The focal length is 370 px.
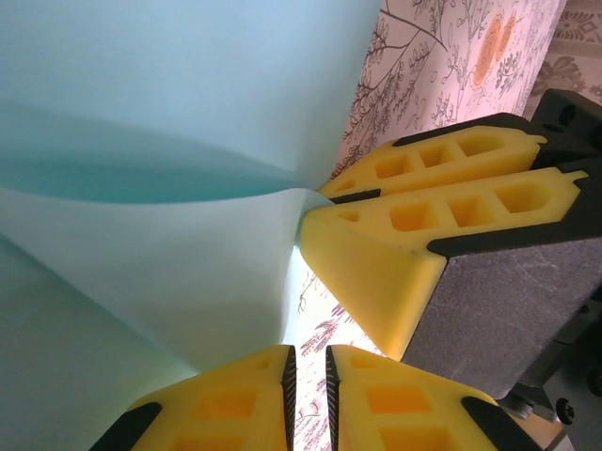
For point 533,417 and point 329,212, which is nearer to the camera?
point 329,212

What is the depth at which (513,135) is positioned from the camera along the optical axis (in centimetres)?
9.9

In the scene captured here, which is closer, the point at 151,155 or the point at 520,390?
the point at 151,155

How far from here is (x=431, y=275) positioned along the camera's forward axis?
7.5 centimetres

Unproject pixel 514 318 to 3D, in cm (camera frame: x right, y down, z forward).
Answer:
(4.7, 2.1, 8.1)

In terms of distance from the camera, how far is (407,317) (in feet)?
0.270

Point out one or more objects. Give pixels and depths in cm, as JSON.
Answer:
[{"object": "paper", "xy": [170, 94], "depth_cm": 5.6}]

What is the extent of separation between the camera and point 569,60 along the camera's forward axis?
0.485m

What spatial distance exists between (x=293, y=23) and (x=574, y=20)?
1.878ft

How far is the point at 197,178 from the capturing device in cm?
6.7

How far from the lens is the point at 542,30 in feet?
1.188

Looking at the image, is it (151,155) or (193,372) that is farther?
(193,372)

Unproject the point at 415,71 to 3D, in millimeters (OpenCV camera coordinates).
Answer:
(40, -56, 133)

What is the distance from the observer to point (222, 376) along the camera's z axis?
2.87 inches

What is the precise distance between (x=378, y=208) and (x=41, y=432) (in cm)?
7.8

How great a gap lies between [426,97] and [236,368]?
0.132 metres

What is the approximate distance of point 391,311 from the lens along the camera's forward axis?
84mm

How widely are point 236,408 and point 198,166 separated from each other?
47 mm
